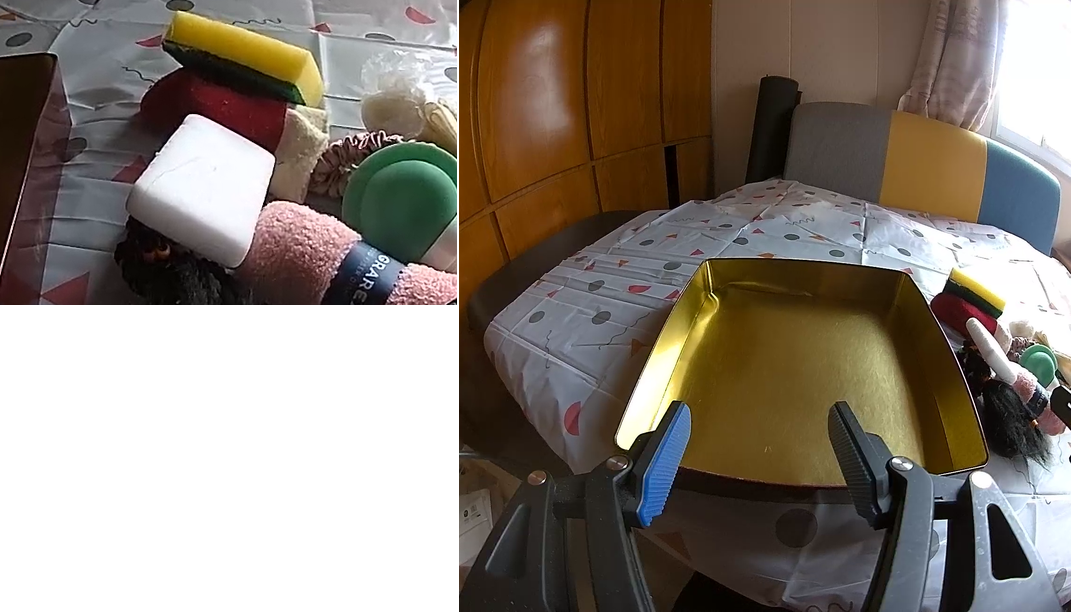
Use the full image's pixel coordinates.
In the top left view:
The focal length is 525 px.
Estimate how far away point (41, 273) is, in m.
0.25
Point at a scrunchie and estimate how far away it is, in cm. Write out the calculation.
Location: (340, 154)
Edges: (309, 194), (377, 132)
Size in pixels = √((377 - 309)² + (194 - 132)²) = 92 px
True size ≈ 5.4 cm
Distance from the camera = focal length · true size / size in pixels = 525 · 5.4 / 92 = 30.8 cm
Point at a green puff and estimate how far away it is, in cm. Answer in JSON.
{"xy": [401, 189], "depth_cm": 25.6}
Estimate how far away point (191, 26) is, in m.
0.34
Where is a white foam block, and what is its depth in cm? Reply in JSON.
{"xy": [205, 189], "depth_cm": 23.8}
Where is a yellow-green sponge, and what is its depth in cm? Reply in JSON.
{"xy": [246, 53], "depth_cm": 32.6}
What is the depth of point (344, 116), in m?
0.37
